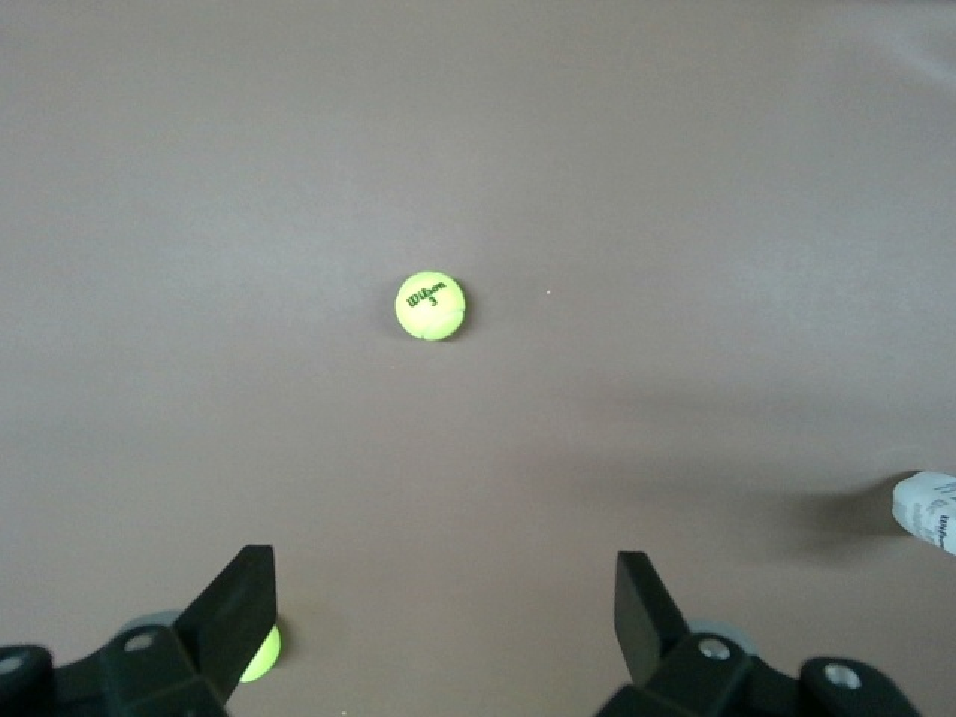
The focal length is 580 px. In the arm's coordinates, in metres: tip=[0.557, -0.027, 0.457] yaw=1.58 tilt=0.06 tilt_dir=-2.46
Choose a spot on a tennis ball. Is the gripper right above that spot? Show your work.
Tennis ball: at (429, 302)
Spot straight below the gripper: (490, 405)
Gap right in the image ≈ -0.055 m
Gap up in the image ≈ 0.109 m
Image right, in the arm's axes = (cos(yaw), sin(yaw)) = (cos(1.58), sin(1.58)) = (-0.009, 1.000)
Image up, in the arm's axes = (-sin(yaw), cos(yaw)) = (-1.000, -0.009)
Move = gap right × image right + gap up × image up = -0.055 × (-0.009, 1.000) + 0.109 × (-1.000, -0.009) = (-0.109, -0.056) m
Goal = tip + move = (0.557, -0.027) + (-0.109, -0.056) = (0.448, -0.083) m
Distance to move = √((-0.109)² + (-0.056)²) = 0.123 m
Lined up (within 0.02 m)? 0.123 ≥ 0.02, so no
